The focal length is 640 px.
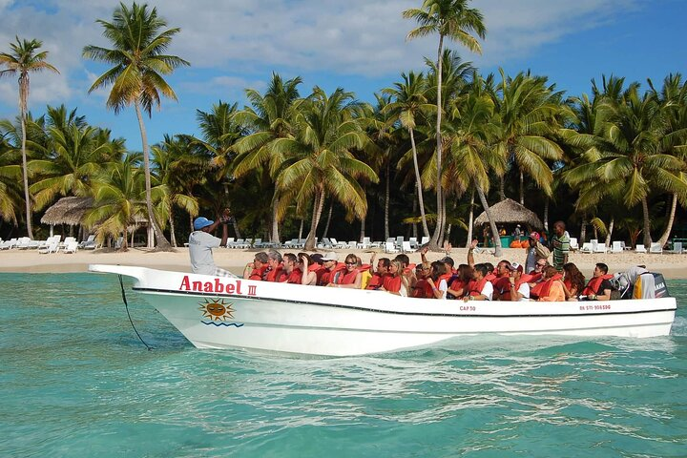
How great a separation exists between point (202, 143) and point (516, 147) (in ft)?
54.4

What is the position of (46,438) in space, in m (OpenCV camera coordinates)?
(-2.95, 2.08, 6.40)

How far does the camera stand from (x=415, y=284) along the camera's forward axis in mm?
9844

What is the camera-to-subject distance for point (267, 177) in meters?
34.7

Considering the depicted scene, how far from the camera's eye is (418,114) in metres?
32.3

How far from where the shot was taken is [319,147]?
29.0 m

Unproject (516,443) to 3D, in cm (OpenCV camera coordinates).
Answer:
(172, 212, 639)

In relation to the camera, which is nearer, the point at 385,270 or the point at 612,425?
the point at 612,425

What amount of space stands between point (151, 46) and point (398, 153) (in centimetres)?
1345

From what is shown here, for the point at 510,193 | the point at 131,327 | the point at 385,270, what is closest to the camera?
the point at 385,270

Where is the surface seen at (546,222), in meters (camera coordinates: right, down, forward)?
(10.42, -0.32, 33.12)

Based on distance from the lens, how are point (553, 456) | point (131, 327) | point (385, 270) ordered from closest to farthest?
point (553, 456), point (385, 270), point (131, 327)

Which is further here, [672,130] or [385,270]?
[672,130]

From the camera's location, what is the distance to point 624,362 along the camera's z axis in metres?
9.58

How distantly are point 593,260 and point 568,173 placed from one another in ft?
17.6

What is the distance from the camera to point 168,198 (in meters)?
33.6

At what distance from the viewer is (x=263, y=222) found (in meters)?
40.4

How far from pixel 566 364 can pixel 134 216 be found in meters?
25.7

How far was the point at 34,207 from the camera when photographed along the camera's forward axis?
36375 millimetres

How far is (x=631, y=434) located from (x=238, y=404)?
427 centimetres

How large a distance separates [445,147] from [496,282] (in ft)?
67.9

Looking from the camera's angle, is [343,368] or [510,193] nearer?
[343,368]

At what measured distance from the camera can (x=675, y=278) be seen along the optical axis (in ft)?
78.8
